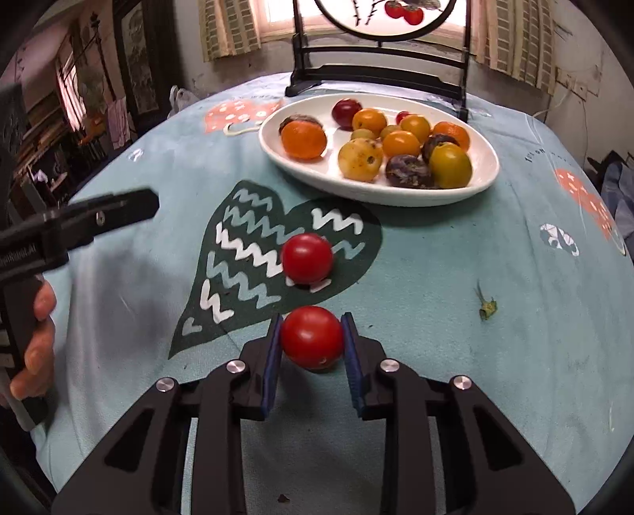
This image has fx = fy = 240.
distance from camera to the surface at (183, 229)	19.1 cm
true distance the surface at (136, 103) to the surface at (216, 215)	188.4 cm
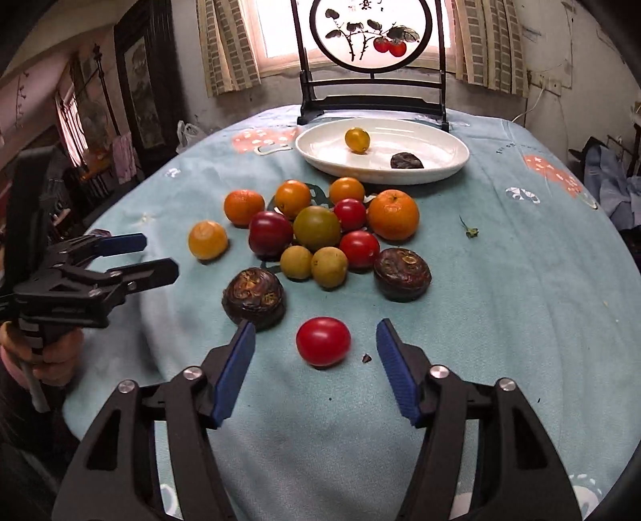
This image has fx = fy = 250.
distance from camera to the surface at (138, 129)	129.5 cm
true distance the surface at (264, 242) to the surface at (443, 297)	14.4 cm
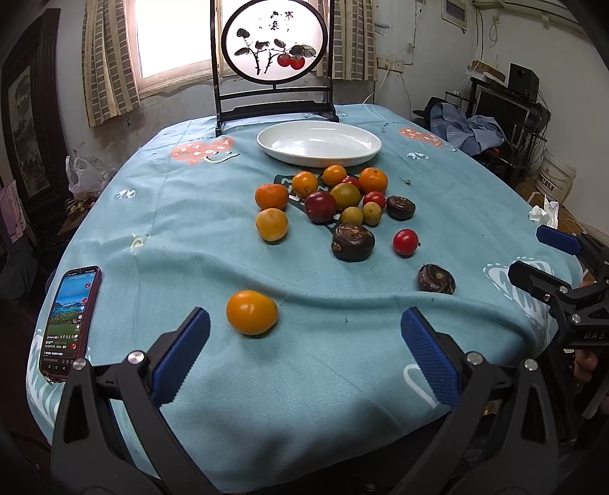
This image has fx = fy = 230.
distance from camera to the surface at (235, 186)	35.5 cm
true distance the surface at (464, 366) to the surface at (324, 167)	35.8 cm
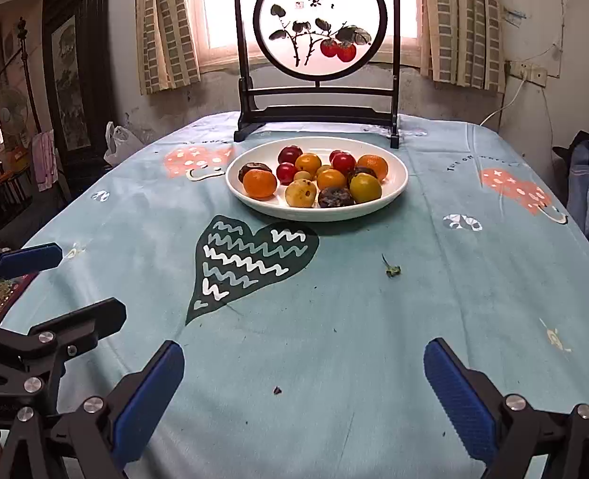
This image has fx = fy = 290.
distance from camera to the surface at (141, 339)	22.5 cm
true distance the surface at (402, 139) to the surface at (141, 339)	59.1 cm
